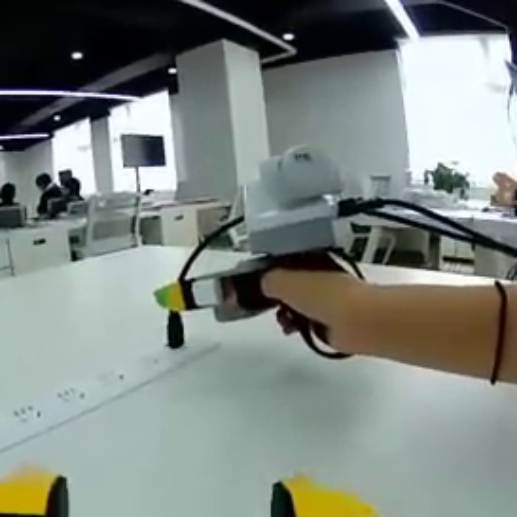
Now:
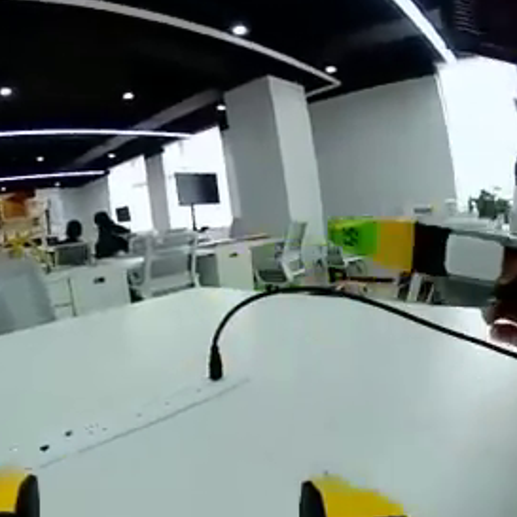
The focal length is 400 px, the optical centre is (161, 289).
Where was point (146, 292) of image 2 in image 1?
[88, 253]
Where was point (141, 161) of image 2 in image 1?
[86, 124]
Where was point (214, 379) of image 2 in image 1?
[174, 348]
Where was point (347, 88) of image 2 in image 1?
[303, 56]
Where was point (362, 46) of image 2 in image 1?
[322, 16]
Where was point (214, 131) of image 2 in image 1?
[164, 95]
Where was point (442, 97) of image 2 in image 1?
[401, 72]
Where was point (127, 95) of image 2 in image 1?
[77, 55]
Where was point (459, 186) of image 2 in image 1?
[411, 158]
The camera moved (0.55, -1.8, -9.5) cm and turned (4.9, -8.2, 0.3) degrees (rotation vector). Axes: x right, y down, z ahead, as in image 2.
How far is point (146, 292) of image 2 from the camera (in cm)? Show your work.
Match in image 1: (88, 253)
Lens distortion: small
With the camera's turn undone = (88, 253) rotated by (-4.9, 8.2, -0.3) degrees = (146, 288)
Shift in y = 288 - 292 = -4 px, too small to triangulate
Depth ≈ 273.2 cm
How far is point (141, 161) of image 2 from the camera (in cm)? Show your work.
Match in image 1: (86, 124)
Lens distortion: too large to triangulate
Depth ≈ 577.5 cm
